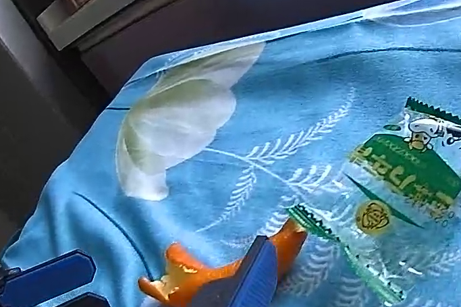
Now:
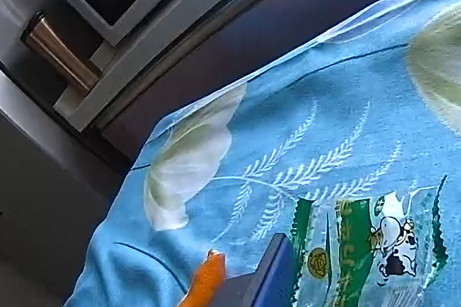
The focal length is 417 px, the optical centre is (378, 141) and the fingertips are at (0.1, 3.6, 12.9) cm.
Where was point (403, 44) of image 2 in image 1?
out of view
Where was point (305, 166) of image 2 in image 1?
[333, 169]
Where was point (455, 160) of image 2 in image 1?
out of view
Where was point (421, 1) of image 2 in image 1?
out of view
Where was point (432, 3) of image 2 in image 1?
out of view
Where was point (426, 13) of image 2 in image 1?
out of view
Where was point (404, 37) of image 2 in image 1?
out of view
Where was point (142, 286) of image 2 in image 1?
[101, 259]
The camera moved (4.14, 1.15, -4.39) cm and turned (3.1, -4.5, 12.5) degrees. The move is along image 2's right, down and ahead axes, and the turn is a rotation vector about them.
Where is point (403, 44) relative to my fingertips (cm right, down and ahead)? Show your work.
Match in image 1: out of view, so can't triangulate
Depth ≈ 24.3 cm
Right of the camera = (x - centre x) × depth / focal length = (403 - 378) × 24.3 / 417 = 1.5 cm
Down from the camera = (y - centre y) × depth / focal length = (44 - 141) × 24.3 / 417 = -5.7 cm
Offset = (right, down, depth) - fingertips = (1.5, -5.7, 24.3) - (0.1, 3.6, 12.9) = (1.4, -9.3, 11.4) cm
Would closing now pinch that exact spot? no
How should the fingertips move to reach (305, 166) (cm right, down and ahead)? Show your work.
Match in image 1: (333, 169)
Lens distortion: small
Without the rotation = (333, 169) rotated by (-3.1, 4.5, -12.5) degrees = (375, 197)
Parallax in x = 375 - 305 = 70 px
Pixels from centre = 375 - 378 = -3 px
Depth = (focal length × move right - pixels from centre × move ahead) / parallax = (417 × 4.14 - (-3) × (-4.39)) / 70 = (1726.38 - 13.17) / 70 = 1713.21 / 70 = 24.5 cm
Right of the camera ≈ -4.4 cm
Down from the camera ≈ 1.6 cm
Offset = (right, down, depth) - fingertips = (-4.4, 1.6, 24.5) - (0.1, 3.6, 12.9) = (-4.5, -2.0, 11.6) cm
Would closing now pinch that exact spot? no
